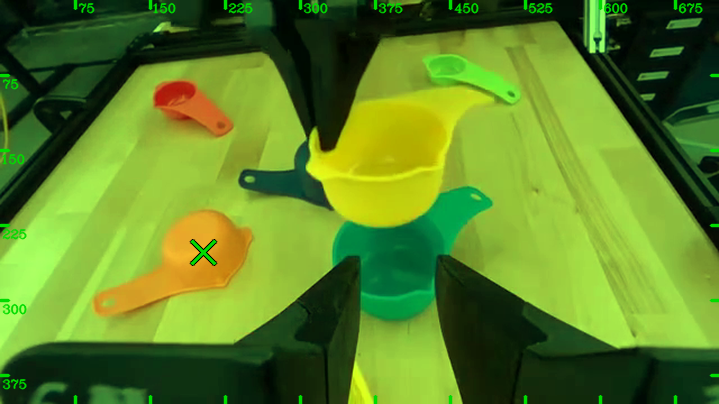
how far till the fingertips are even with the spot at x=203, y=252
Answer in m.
0.184

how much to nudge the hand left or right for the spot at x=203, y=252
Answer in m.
0.148 left

